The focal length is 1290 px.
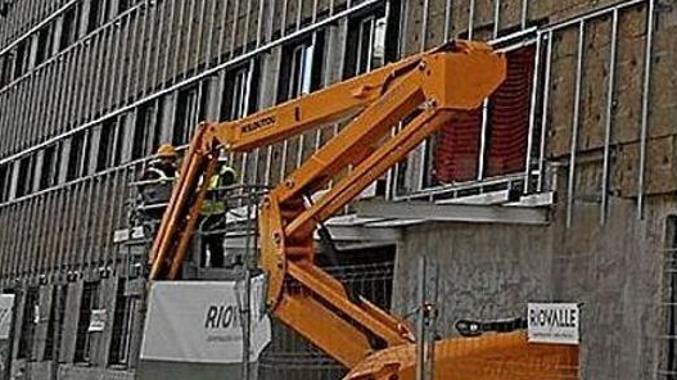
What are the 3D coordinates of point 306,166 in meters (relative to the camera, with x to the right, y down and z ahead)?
(-0.30, -0.22, 12.12)

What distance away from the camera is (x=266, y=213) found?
39.9ft

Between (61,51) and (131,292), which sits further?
(61,51)

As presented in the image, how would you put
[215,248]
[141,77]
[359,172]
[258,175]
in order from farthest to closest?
[141,77] → [258,175] → [215,248] → [359,172]

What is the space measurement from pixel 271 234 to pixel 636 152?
3.68 metres

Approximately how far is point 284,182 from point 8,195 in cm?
2554

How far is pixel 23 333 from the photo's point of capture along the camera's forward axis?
1733cm

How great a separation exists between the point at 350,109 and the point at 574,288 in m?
3.01

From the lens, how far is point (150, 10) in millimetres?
27591

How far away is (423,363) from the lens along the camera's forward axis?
27.3 feet

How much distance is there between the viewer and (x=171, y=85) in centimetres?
2575

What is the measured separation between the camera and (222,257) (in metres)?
14.7

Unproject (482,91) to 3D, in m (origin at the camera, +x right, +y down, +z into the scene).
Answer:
(1.27, -0.87, 11.35)

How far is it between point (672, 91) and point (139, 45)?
57.6 feet

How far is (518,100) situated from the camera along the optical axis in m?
14.7

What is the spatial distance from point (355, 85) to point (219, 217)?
2667 millimetres

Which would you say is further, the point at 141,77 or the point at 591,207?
the point at 141,77

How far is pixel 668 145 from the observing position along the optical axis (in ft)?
39.8

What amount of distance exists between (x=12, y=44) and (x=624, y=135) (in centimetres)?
2902

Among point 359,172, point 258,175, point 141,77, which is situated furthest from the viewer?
point 141,77

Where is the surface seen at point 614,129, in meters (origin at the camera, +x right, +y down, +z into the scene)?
(2.77, -0.61, 12.85)

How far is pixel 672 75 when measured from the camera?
12.2 meters

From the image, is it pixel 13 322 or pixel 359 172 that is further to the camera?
pixel 13 322
